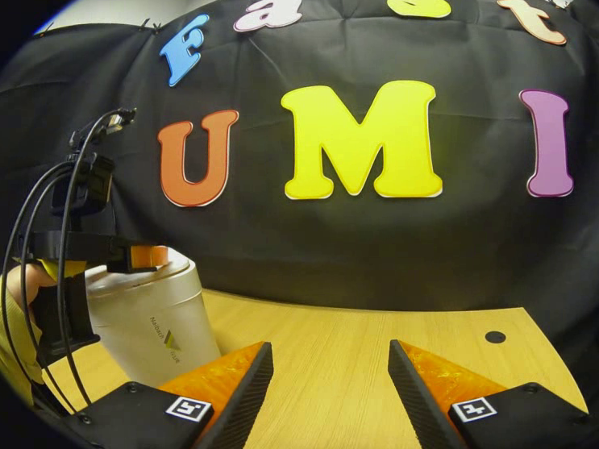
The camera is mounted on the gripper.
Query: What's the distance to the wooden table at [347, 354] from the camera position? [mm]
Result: Around 480 mm.
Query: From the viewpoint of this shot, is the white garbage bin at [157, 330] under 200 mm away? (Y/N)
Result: N
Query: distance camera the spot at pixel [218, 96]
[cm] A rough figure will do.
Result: 66 cm or so.
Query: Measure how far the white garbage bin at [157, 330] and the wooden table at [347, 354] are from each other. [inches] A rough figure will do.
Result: The distance is about 15 in.
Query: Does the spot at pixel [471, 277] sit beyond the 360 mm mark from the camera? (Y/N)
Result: Y
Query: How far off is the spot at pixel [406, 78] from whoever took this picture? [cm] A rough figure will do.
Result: About 46 cm from the camera.
